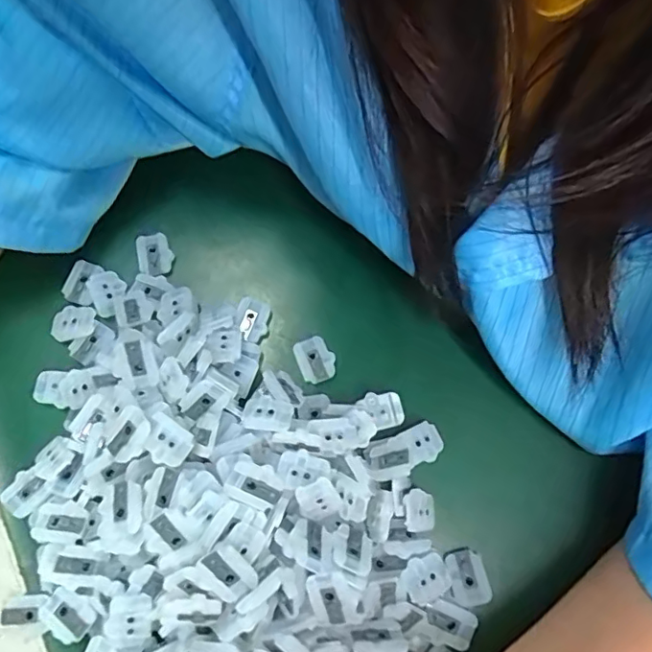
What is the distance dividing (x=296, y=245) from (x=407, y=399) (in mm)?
99

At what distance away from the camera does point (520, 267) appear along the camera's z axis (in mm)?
203

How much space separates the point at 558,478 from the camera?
0.252 meters

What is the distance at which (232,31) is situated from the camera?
8.43 inches

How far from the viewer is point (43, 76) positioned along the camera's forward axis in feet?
0.727

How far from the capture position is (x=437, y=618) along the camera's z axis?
214 mm

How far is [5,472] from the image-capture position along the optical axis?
23.9 centimetres

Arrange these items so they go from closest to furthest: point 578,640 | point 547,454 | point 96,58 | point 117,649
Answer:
point 578,640
point 117,649
point 96,58
point 547,454

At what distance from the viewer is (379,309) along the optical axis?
27.2 cm

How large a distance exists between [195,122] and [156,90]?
0.022m

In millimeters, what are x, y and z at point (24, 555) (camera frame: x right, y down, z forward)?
(-135, 103, 229)

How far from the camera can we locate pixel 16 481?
0.236 meters

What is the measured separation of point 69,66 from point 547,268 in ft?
0.686

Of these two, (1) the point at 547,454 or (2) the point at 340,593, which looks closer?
(2) the point at 340,593

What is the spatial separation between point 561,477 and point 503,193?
5.56 inches

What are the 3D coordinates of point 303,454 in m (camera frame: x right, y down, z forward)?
(-0.009, 0.054, 0.220)

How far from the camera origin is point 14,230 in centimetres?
23.7

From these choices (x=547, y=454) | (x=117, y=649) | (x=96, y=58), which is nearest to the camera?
(x=117, y=649)

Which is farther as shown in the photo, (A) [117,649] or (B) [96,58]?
(B) [96,58]

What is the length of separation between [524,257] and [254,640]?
0.566 ft

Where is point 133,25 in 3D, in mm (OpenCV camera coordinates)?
(-72, -112, 207)

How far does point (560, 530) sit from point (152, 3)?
0.902 feet

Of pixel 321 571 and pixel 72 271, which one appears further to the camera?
pixel 72 271
